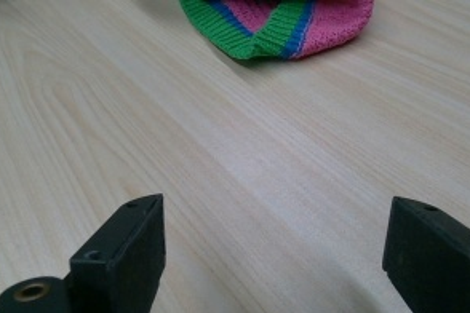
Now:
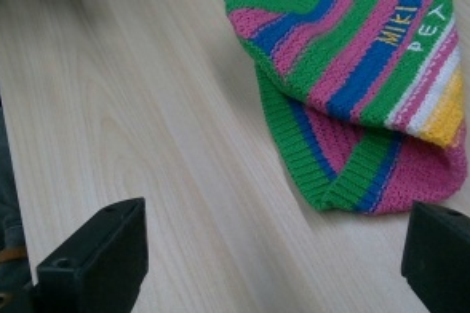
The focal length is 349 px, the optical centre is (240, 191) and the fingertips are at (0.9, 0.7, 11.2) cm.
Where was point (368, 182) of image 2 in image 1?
[290, 30]
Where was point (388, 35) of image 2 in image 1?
out of view
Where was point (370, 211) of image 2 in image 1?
[297, 51]
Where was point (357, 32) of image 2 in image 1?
out of view
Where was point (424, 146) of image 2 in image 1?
[335, 2]
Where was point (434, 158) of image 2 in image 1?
[344, 6]
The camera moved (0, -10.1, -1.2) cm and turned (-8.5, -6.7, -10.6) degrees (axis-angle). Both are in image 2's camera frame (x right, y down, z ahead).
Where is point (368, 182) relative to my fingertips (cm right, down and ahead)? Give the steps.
Match in image 1: (290, 30)
Lens distortion: small
Without the rotation = (290, 30) rotated by (8.5, 6.7, 10.6) degrees = (376, -26)
Disparity in y = -26 - 182 = -208 px
Pixels from centre = -26 - 191 = -217 px
Depth = (focal length * move down - pixels from centre * move ahead) / disparity = (349 * (-10.1) - (-217) * (-1.2)) / (-208) = (-3524.9 - 260.4) / (-208) = -3785.3 / (-208) = 18.2 cm
Right of the camera = (x - centre x) * depth / focal length = (368 - 240) * 18.2 / 349 = 6.7 cm
Down from the camera = (y - centre y) * depth / focal length = (182 - 191) * 18.2 / 349 = -0.5 cm
Offset = (right, down, depth) - fingertips = (6.7, -0.5, 18.2) - (0.9, 0.7, 11.2) = (5.8, -1.2, 7.0) cm
Between the fingers? no
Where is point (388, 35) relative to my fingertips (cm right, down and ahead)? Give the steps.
Match in image 1: out of view, so can't triangulate
Estimated depth ~ 21.6 cm
Right of the camera ~ 9.2 cm
Down from the camera ~ -9.8 cm
Offset = (right, down, depth) - fingertips = (9.2, -9.8, 21.6) - (0.9, 0.7, 11.2) = (8.3, -10.5, 10.4) cm
Between the fingers? no
